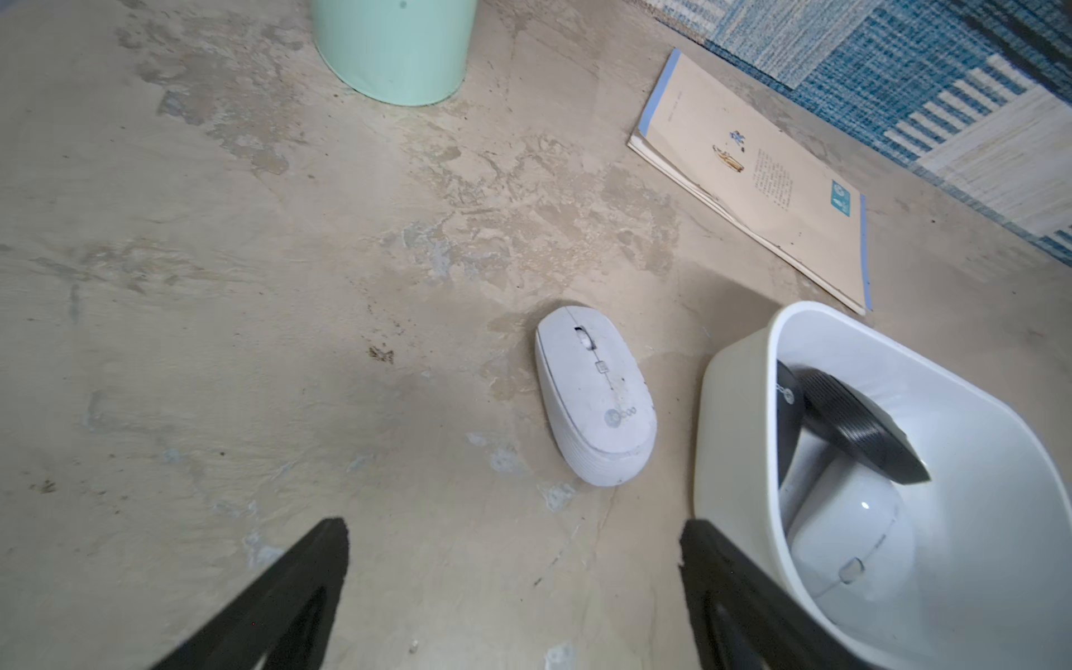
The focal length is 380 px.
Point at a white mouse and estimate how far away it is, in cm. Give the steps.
Position in the image: (597, 398)
Edge pixels: (546, 409), (643, 379)
Apparent size = sqrt((643 - 546)**2 + (409 - 379)**2) = 102 px
Physical size ~ 5.7 cm
Distance from the camera = focal length * physical size / apparent size = 380 * 5.7 / 102 = 21.2 cm
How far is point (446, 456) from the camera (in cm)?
19.3
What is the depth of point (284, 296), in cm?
19.5
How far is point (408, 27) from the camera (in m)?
0.215
